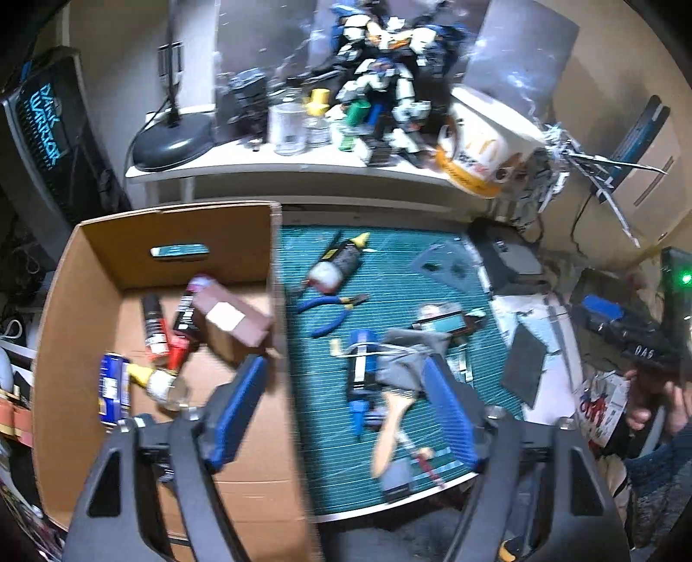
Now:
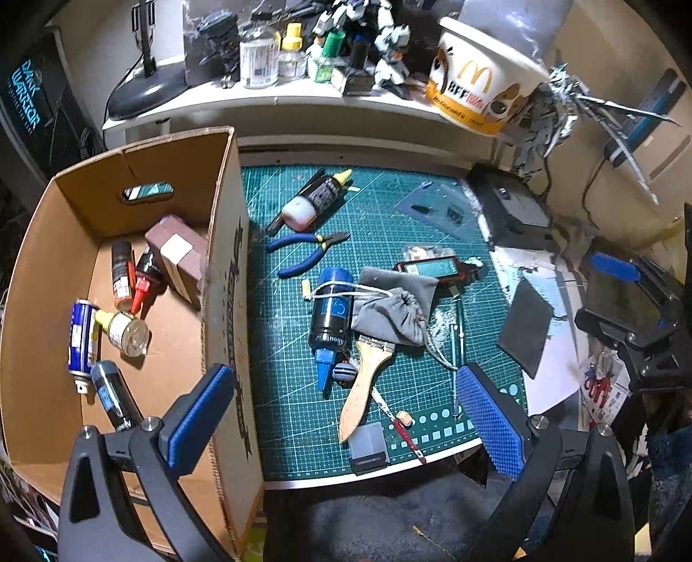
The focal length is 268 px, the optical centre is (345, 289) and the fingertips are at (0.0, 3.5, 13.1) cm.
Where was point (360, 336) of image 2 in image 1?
[387, 387]
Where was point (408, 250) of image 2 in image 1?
[422, 309]
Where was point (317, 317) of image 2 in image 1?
[350, 374]
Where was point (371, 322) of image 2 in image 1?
[397, 375]
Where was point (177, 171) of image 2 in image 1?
[216, 236]
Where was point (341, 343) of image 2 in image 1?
[371, 395]
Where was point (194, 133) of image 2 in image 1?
[236, 203]
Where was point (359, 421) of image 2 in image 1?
[388, 459]
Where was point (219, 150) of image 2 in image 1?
[261, 222]
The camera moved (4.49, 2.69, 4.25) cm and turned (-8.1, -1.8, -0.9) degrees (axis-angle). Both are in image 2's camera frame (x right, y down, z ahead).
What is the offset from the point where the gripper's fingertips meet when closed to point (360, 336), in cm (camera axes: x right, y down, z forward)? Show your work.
In image 1: (387, 387)
Lens distortion: small
With the camera's turn undone = (387, 387) rotated by (8.1, 1.8, 0.9) degrees = (393, 347)
Shift in x = 393 - 360 = 33 px
Pixels from centre = 393 - 345 = 48 px
Depth = (focal length · move right - pixels from centre · move ahead) / shift = (268 · 4.49 - 48 · 4.25) / 33 = (1203.32 - 204) / 33 = 999.32 / 33 = 30.3 cm
Right of the camera = (x - centre x) · depth / focal length = (360 - 345) · 30.3 / 268 = 1.7 cm
Down from the camera = (y - centre y) · depth / focal length = (336 - 289) · 30.3 / 268 = 5.3 cm
From the fingertips = (right, down, depth) - fingertips = (1.7, 5.3, 30.3) - (0.0, 3.5, 13.1) = (1.7, 1.8, 17.2) cm
Would the fingertips close on that exact spot? no
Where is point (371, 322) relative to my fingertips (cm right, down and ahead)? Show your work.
In image 1: (397, 375)
Lens distortion: too large to triangulate
Depth by eye ≈ 28.4 cm
Right of the camera = (x - centre x) · depth / focal length = (371 - 345) · 28.4 / 268 = 2.8 cm
Down from the camera = (y - centre y) · depth / focal length = (322 - 289) · 28.4 / 268 = 3.5 cm
From the fingertips = (right, down, depth) - fingertips = (2.8, 3.5, 28.4) - (0.0, 3.5, 13.1) = (2.8, 0.0, 15.3) cm
Would the fingertips close on that exact spot? no
